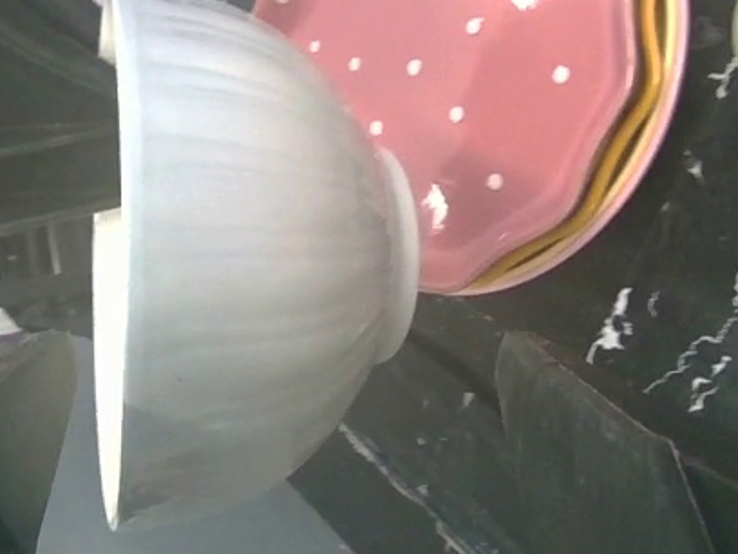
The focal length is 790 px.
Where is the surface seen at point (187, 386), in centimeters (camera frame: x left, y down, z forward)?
(3.0, 1.8, 12.6)

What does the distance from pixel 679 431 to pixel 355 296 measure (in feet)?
0.218

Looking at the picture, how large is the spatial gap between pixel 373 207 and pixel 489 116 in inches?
6.63

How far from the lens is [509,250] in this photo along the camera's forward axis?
29.0 cm

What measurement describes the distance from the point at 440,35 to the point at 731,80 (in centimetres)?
11.0

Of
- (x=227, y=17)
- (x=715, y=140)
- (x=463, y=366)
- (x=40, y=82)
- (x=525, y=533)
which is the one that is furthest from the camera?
(x=463, y=366)

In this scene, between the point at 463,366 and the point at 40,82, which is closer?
the point at 40,82

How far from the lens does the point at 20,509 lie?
11.6 cm

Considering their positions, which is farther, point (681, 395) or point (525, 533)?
point (525, 533)

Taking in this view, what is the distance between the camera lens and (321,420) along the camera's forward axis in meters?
0.156

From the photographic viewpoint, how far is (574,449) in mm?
113

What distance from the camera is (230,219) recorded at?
0.411ft

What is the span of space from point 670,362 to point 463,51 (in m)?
0.145

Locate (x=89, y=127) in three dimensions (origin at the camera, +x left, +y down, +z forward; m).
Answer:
(0.073, -0.039, 0.198)

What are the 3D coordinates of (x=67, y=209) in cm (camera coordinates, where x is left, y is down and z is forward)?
(8.3, -1.9, 20.8)

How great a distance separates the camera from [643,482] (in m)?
0.092

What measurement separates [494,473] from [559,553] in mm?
256

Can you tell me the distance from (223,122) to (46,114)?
9.1 cm

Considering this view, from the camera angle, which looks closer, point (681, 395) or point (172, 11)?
point (172, 11)

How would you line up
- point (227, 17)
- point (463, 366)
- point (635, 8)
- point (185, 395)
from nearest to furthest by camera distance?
point (185, 395) < point (227, 17) < point (635, 8) < point (463, 366)

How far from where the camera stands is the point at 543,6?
29.3cm

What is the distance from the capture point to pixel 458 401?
384 millimetres

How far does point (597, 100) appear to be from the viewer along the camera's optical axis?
278 millimetres
